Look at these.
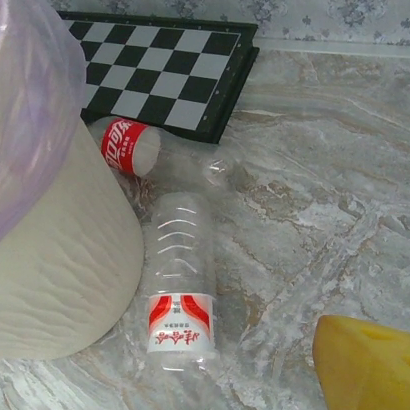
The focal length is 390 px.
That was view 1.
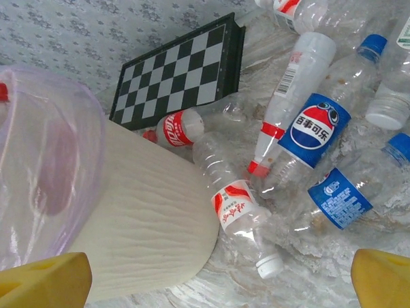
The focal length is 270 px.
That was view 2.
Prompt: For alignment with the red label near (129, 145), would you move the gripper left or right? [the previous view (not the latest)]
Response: Left, that's it.

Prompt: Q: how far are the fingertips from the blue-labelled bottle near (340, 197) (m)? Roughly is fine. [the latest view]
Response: 0.22 meters from the fingertips.

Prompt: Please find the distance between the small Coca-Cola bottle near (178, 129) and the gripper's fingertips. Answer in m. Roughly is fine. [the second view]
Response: The small Coca-Cola bottle near (178, 129) is 0.39 meters away.

